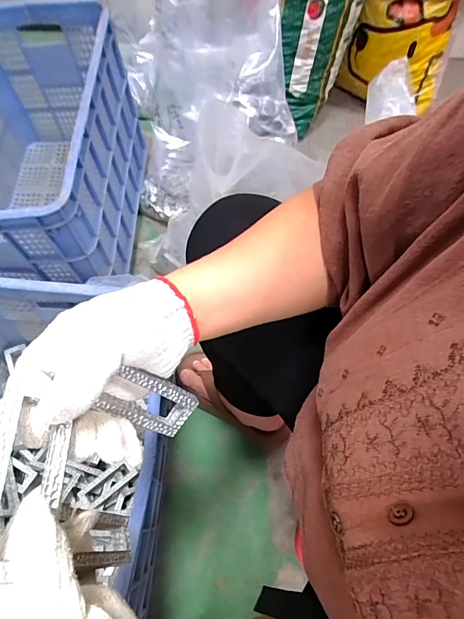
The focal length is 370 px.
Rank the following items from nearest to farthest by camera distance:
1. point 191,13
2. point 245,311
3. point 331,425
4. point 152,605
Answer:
point 331,425
point 245,311
point 152,605
point 191,13

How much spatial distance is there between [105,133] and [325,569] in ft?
2.633

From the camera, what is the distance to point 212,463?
0.681m

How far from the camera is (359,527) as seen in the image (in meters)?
0.183

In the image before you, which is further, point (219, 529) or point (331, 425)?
point (219, 529)

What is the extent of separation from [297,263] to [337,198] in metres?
0.053

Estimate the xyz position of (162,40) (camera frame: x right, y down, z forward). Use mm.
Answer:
(-184, -642, 1116)

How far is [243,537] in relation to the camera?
24.56 inches

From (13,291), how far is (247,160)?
0.442 metres

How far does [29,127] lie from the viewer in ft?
3.366

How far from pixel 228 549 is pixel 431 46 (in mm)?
1295

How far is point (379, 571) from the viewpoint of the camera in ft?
0.543

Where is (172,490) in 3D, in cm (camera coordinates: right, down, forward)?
(-11.5, 35.4, 64.3)

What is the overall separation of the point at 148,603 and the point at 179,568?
76 millimetres

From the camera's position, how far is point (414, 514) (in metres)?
0.175

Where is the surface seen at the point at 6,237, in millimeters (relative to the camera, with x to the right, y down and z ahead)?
(-370, -101, 629)

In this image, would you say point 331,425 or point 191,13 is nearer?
point 331,425

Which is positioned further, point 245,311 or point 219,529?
point 219,529

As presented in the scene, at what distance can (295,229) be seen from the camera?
317mm

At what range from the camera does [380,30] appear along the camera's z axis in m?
1.122

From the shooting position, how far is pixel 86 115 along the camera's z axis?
2.238 feet

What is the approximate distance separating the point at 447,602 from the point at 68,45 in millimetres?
1069

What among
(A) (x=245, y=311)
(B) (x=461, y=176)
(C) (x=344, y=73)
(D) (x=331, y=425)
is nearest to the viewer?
(B) (x=461, y=176)
